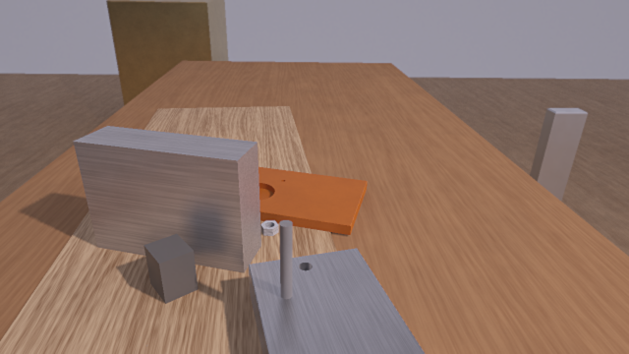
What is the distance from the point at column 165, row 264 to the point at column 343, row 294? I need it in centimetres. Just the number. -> 11.0
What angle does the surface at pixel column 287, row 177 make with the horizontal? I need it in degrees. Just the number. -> 1
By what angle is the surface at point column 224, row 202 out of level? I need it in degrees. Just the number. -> 90
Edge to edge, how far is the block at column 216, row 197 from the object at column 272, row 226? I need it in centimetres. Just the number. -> 1.4
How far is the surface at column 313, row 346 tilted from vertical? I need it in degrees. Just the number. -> 90
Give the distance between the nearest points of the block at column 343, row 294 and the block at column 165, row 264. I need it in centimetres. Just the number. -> 3.5
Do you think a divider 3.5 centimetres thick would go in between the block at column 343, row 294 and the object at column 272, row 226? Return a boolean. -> True
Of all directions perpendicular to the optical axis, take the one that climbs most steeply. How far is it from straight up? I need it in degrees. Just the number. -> 25
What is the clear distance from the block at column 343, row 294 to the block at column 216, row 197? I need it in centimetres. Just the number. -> 2.3
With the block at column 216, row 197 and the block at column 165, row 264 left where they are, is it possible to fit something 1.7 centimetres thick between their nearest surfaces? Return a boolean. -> False
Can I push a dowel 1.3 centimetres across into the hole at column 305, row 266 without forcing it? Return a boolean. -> False
